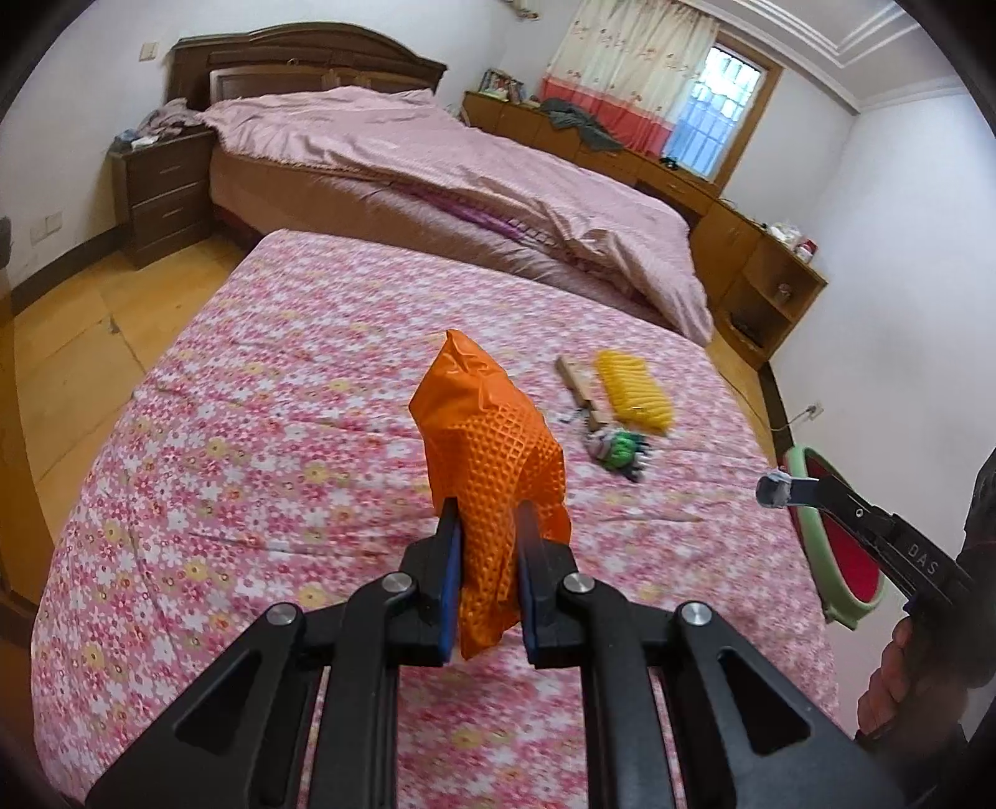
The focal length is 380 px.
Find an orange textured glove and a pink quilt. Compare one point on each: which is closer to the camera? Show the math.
Orange textured glove: pixel (492, 453), depth ≈ 11.0 cm
Pink quilt: pixel (261, 470), depth ≈ 17.6 cm
Depths: 11.0 < 17.6
Answer: orange textured glove
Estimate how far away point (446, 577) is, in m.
0.081
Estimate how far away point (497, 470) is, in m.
0.108
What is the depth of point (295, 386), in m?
0.221
